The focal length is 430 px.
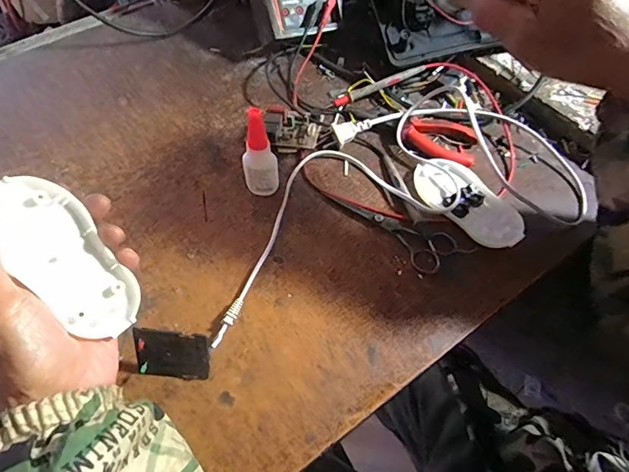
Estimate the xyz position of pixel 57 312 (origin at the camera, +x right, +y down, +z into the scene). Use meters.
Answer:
(-0.169, 0.050, 0.283)

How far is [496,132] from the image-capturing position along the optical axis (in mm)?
497

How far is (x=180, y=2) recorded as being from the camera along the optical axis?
24.40 inches

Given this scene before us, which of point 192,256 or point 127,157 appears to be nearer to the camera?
point 192,256

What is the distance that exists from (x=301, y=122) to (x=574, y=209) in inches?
11.89

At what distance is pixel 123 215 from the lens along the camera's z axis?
16.66 inches

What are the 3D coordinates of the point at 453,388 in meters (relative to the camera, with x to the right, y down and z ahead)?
(0.209, 0.230, 0.645)

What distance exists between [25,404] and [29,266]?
0.289 ft

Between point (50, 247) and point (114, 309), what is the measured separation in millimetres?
59

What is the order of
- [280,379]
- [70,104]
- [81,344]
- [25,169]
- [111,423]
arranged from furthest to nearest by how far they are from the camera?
1. [70,104]
2. [25,169]
3. [280,379]
4. [81,344]
5. [111,423]

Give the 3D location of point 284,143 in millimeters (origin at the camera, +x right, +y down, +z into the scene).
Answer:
(-33, -101, 466)

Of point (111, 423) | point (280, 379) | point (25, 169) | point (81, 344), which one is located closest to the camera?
point (111, 423)

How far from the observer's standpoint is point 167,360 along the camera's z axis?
336 millimetres

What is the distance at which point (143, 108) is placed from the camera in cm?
50.3

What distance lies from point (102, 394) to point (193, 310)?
0.112 m

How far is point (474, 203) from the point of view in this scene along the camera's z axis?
0.429 metres

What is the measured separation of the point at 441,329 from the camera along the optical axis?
37.0 cm

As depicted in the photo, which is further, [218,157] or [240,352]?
[218,157]

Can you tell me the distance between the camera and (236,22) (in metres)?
0.581

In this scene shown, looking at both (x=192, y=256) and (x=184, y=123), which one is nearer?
(x=192, y=256)

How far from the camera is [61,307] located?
28.5 centimetres

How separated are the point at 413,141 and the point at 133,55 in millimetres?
375

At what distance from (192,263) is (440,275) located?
230 mm
